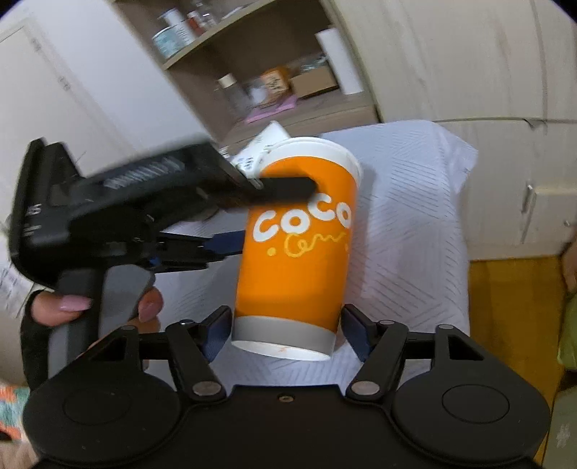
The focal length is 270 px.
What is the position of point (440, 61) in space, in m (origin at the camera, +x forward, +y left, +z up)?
(0.338, -0.282, 0.341)

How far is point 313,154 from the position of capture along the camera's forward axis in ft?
0.510

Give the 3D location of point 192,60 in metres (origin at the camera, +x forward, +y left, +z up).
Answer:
(0.647, 0.285, 0.588)

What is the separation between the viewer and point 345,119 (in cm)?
55.8

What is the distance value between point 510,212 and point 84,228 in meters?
0.831

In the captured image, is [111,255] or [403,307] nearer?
[111,255]

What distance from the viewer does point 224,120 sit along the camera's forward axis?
0.777m

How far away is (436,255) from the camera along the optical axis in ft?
0.541

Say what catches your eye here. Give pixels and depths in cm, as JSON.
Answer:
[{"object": "cup", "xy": [299, 245], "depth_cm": 13.5}]

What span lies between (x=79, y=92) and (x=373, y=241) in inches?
65.84

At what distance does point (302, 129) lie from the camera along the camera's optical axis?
0.619 metres

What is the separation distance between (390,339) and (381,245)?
121mm

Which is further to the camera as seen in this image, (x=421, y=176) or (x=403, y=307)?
(x=421, y=176)

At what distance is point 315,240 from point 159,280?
242 mm

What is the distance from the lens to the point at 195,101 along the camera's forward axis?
26.65 inches

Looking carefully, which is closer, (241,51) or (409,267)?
(409,267)

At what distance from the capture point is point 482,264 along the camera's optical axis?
75.2cm

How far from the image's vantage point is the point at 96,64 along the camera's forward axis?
0.872m
